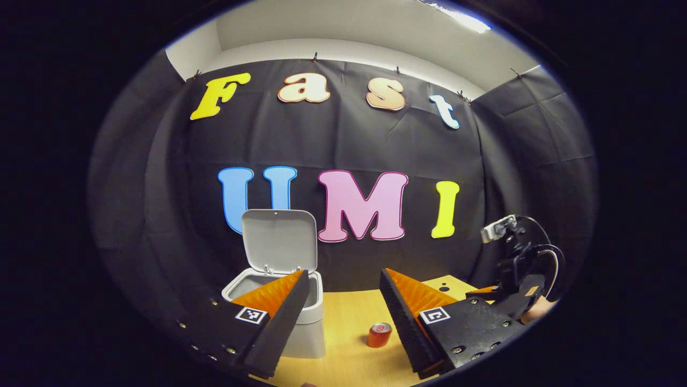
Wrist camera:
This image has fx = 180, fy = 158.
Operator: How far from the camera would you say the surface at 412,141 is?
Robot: It's roughly 68.2 cm from the lens.
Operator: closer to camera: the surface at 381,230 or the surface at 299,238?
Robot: It looks like the surface at 299,238 is nearer.
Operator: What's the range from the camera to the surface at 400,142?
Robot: Somewhere near 67.7 cm.
